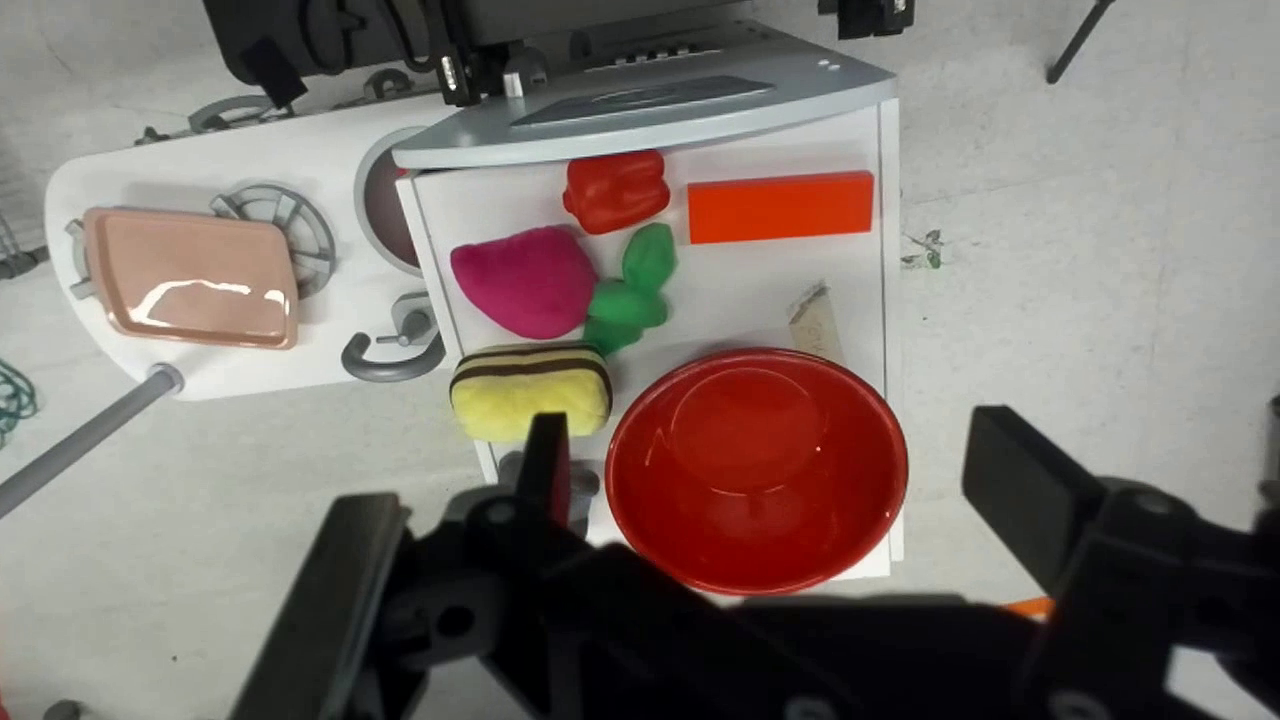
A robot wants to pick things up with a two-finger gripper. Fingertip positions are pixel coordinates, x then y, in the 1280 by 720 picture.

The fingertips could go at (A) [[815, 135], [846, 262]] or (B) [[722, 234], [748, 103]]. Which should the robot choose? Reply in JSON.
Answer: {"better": "A", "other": "blocked"}

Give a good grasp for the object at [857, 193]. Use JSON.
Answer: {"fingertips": [[778, 155], [778, 254]]}

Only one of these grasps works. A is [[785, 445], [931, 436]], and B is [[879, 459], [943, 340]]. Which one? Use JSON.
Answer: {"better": "A", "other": "finger_hits_object"}

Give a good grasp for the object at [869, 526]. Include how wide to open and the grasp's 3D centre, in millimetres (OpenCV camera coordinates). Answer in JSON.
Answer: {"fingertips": [[806, 448], [914, 436]], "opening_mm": 58, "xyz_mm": [121, 45, 402]}

